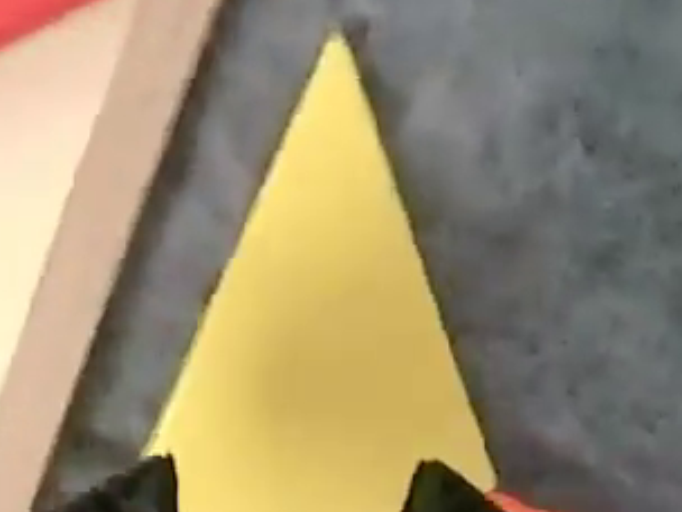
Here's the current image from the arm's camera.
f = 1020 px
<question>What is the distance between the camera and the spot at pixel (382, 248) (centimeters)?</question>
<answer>14.5</answer>
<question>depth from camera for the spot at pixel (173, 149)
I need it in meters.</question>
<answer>0.146</answer>
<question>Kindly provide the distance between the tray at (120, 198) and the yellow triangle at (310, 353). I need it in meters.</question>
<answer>0.035</answer>
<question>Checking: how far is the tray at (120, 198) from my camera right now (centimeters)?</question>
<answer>13.7</answer>
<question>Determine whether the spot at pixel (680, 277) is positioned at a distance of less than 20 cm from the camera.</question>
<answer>yes</answer>
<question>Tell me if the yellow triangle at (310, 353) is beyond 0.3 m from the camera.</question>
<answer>no</answer>
